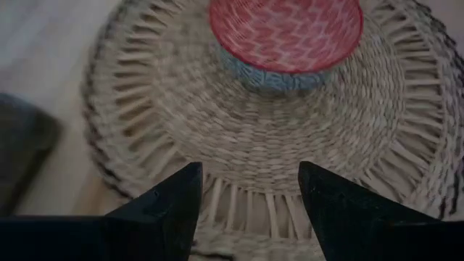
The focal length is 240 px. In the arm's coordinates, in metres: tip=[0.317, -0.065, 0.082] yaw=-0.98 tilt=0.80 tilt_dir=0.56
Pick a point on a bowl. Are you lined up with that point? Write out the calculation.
Bowl: pixel (286, 32)
Spot straight below the gripper: (244, 202)
Error right in the picture: about 0.031 m
Error up in the picture: about 0.118 m
Picture right, in the arm's axes = (cos(yaw), sin(yaw)) = (cos(-0.98), sin(-0.98)) = (0.557, -0.830)
Picture up, in the arm's axes = (-sin(yaw), cos(yaw)) = (0.830, 0.557)
Move = error right * picture right + error up * picture up = 0.031 * (0.557, -0.830) + 0.118 * (0.830, 0.557) = (0.115, 0.040) m
Goal = tip + move = (0.317, -0.065) + (0.115, 0.040) = (0.432, -0.025) m
Length of the move = sqrt(0.115^2 + 0.040^2) = 0.122 m
Lined up (within 0.02 m)? 0.122 >= 0.02, so no
